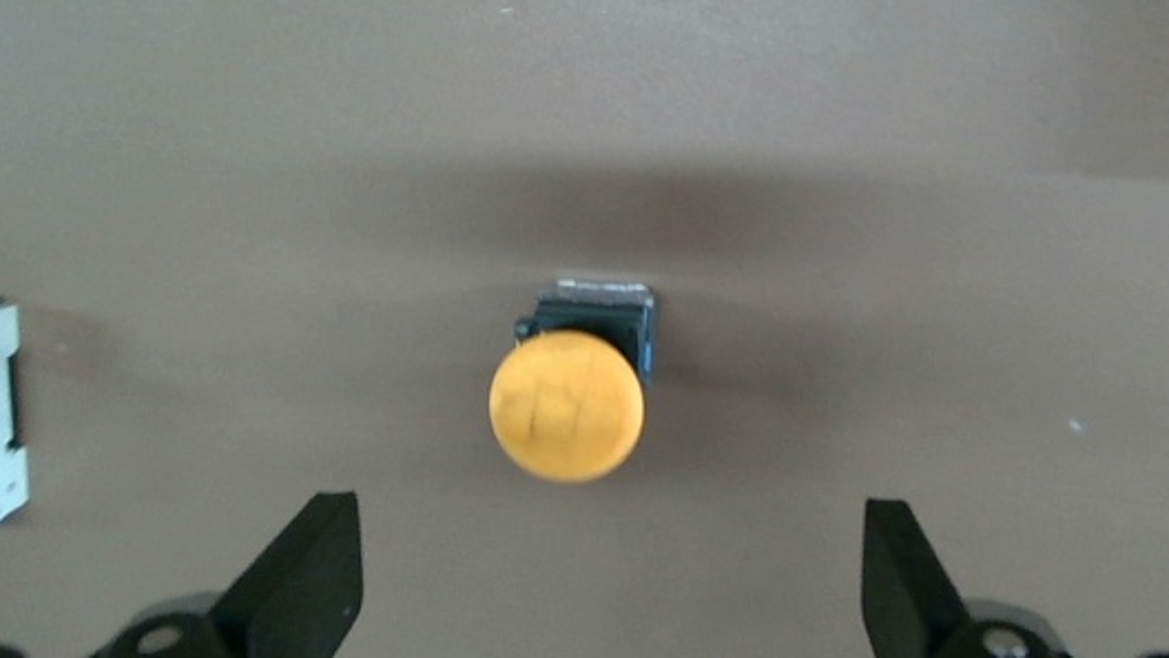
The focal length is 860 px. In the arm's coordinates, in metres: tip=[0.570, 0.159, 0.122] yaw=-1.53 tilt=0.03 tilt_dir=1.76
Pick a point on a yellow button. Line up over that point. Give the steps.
Yellow button: at (565, 395)
Where the gripper would land: (637, 421)
Gap right in the image ≈ -0.018 m
Gap up in the image ≈ 0.007 m
Image right, in the arm's axes = (cos(yaw), sin(yaw)) = (cos(-1.53), sin(-1.53)) = (0.041, -0.999)
Image up, in the arm's axes = (-sin(yaw), cos(yaw)) = (0.999, 0.041)
Move = gap right · image right + gap up · image up = -0.018 · (0.041, -0.999) + 0.007 · (0.999, 0.041) = (0.006, 0.018) m
Goal = tip + move = (0.570, 0.159) + (0.006, 0.018) = (0.576, 0.177) m
Length of the move = √(0.006² + 0.018²) = 0.019 m
Lined up before the move (within 0.02 m)? 0.019 < 0.02, so yes
